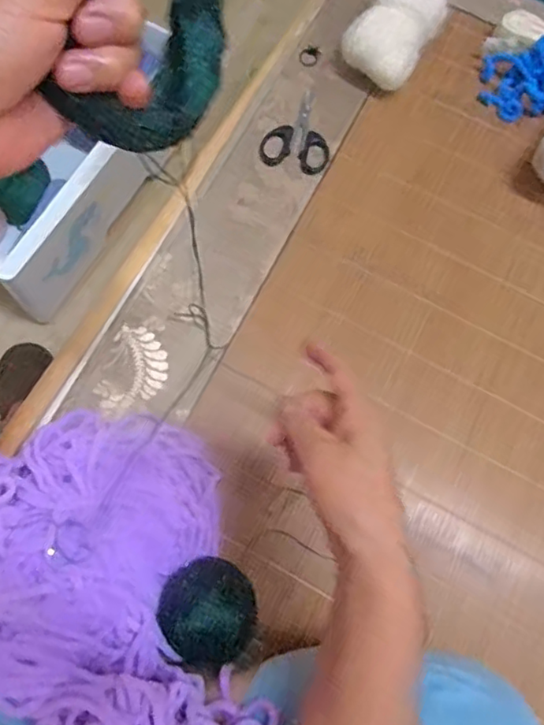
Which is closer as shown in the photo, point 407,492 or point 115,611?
point 115,611

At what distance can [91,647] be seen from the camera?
430 mm

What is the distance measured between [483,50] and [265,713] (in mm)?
713

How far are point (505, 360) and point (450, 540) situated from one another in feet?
0.617

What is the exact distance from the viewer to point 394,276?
0.617 m

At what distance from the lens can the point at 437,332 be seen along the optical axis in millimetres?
605

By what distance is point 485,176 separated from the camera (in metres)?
0.669

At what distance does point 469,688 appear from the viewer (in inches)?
16.24

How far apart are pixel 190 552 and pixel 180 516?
0.099 feet

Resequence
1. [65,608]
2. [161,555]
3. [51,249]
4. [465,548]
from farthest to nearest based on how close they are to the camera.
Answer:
[51,249]
[465,548]
[161,555]
[65,608]

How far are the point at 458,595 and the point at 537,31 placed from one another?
62.9cm

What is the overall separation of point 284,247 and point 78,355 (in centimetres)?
24.0

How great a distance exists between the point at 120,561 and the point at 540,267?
20.06 inches

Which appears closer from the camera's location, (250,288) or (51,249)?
(250,288)

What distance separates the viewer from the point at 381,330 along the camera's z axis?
601 mm

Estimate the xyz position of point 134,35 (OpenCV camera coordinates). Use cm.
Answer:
(-5.7, -13.5, 22.9)

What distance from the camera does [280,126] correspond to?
0.653 m

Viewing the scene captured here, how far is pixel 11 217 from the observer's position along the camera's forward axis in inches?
41.49

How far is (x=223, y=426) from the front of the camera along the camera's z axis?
0.569 m

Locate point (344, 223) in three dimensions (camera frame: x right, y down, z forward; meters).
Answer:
(0.080, -0.154, 0.632)

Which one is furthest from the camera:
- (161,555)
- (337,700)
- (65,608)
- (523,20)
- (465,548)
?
(523,20)

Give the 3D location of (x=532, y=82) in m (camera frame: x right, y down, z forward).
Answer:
(0.308, -0.332, 0.673)

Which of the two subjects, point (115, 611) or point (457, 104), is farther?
point (457, 104)
